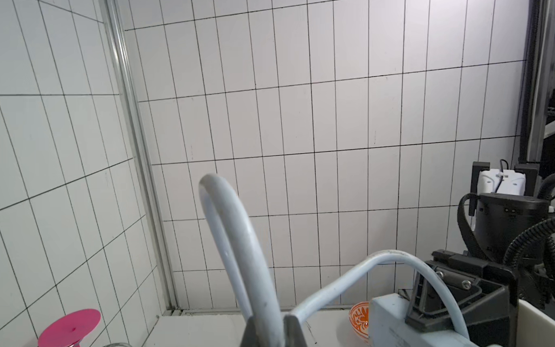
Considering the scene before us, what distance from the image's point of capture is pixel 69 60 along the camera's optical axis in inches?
21.19

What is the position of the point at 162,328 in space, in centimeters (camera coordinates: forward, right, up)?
(75.2, -32.3, -40.7)

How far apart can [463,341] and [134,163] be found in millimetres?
754

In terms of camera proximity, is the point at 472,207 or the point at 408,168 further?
the point at 408,168

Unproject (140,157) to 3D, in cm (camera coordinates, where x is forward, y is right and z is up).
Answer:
(72.7, -37.4, 4.0)

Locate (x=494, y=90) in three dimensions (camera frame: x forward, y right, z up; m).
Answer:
(0.668, 0.516, 0.185)

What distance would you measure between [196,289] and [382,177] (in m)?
0.64

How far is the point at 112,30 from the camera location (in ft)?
2.12

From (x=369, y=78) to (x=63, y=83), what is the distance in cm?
66.3

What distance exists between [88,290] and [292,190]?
1.680 feet

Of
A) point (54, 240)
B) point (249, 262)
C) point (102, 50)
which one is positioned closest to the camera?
point (249, 262)

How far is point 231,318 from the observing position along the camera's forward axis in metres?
0.77

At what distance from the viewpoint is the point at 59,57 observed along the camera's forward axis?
51.5 centimetres

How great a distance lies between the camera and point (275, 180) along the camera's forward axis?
749mm

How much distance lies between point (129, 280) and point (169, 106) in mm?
429

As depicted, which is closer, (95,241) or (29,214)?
(29,214)

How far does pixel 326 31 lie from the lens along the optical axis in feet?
2.12

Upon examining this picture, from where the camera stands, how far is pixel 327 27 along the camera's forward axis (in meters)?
0.65

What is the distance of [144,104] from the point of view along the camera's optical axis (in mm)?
707

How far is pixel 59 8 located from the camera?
520 millimetres

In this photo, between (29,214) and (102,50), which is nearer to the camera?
(29,214)

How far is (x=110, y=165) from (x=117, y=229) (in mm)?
144

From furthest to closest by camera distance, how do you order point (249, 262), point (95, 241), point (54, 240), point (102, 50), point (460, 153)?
point (460, 153)
point (102, 50)
point (95, 241)
point (54, 240)
point (249, 262)
